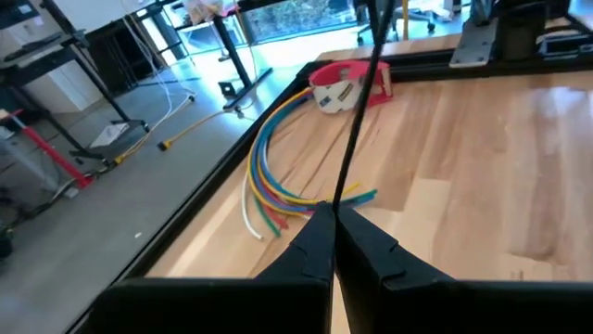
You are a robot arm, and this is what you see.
Give the 3D distance separating pixel (490, 219) and pixel (93, 280).
1.98m
Which of pixel (490, 219) and pixel (90, 251) is at the greater distance from the camera?
Pixel (90, 251)
Pixel (99, 133) — depth?
3.14m
Please report the distance between the lens and pixel (94, 170).
2.78m
Checking: how far is pixel (132, 135) from pixel (94, 170)?
0.50m
Farther one, pixel (132, 135) or pixel (93, 280)?
Pixel (132, 135)
Please compute the straight-line distance between pixel (99, 133) and pixel (119, 210).
1.47m
So how far away from us is pixel (119, 210) in this picture?
2.12m
